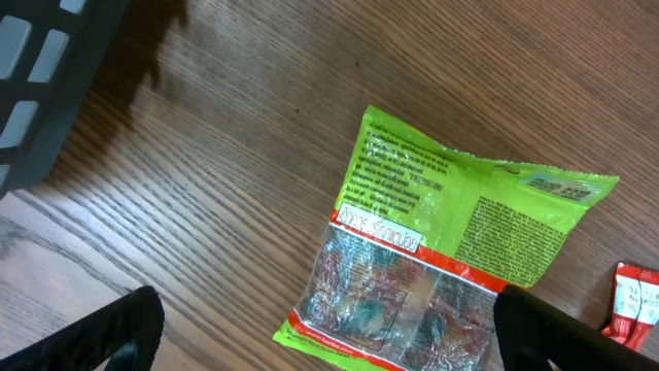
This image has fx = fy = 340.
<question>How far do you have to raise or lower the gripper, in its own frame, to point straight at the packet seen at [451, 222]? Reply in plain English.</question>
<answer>The TCP, moving up or down in the end effector's frame to center on the packet seen at [451, 222], needs to go 0.028 meters down.</answer>
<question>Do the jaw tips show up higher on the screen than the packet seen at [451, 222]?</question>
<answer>No.</answer>
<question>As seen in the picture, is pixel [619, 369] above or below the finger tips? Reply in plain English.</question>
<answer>Pixel [619, 369] appears below the finger tips in the picture.</answer>
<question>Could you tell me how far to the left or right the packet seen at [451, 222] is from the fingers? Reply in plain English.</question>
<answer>The sideways correction needed to align the end effector with the packet seen at [451, 222] is 0.068 meters right.</answer>
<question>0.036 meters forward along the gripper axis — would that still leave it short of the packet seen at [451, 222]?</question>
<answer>Yes</answer>
